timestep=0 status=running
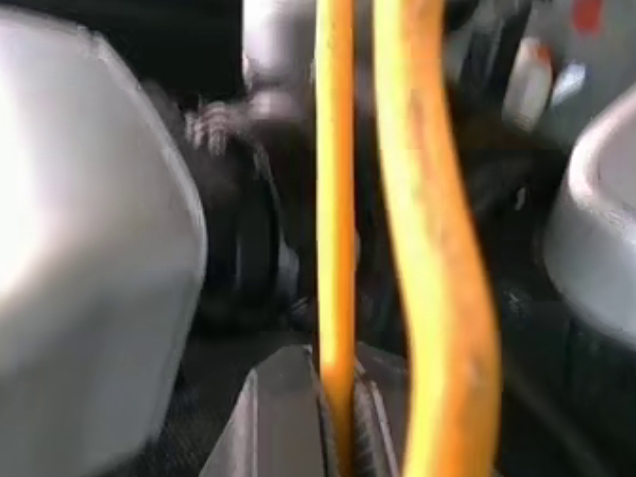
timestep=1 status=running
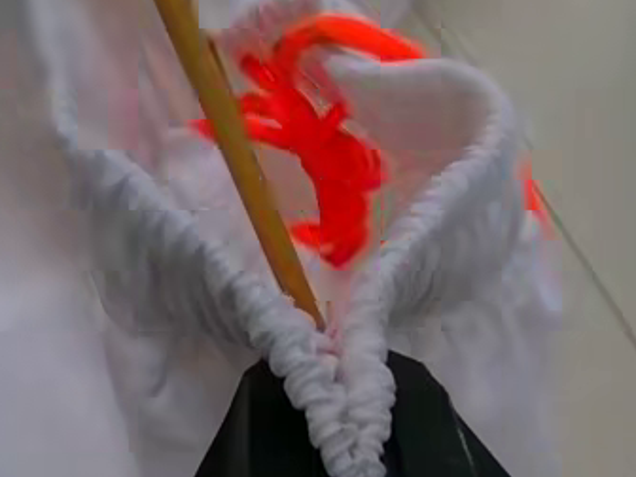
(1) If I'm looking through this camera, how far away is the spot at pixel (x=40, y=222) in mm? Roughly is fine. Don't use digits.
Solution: One hundred eighty-eight millimetres
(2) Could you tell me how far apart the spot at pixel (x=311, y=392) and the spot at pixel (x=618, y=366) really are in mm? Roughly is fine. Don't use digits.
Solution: Two hundred fifty-two millimetres
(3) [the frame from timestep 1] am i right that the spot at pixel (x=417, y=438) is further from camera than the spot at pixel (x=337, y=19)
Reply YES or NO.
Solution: NO
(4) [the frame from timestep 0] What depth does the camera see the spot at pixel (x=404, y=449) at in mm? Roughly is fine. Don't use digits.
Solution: Seventy millimetres
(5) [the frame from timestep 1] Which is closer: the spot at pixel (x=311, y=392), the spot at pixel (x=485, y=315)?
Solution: The spot at pixel (x=311, y=392)
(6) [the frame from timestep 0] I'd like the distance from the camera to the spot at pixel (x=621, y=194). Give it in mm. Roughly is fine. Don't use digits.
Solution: Two hundred forty-one millimetres
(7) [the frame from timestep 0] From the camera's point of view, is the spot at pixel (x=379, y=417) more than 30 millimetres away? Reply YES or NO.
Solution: YES
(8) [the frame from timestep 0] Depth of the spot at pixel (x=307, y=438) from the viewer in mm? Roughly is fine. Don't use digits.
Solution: Seventy-one millimetres
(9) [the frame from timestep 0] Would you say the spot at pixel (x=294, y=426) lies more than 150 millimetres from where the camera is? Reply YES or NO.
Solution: NO
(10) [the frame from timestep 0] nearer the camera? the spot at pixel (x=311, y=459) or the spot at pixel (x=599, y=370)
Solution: The spot at pixel (x=311, y=459)
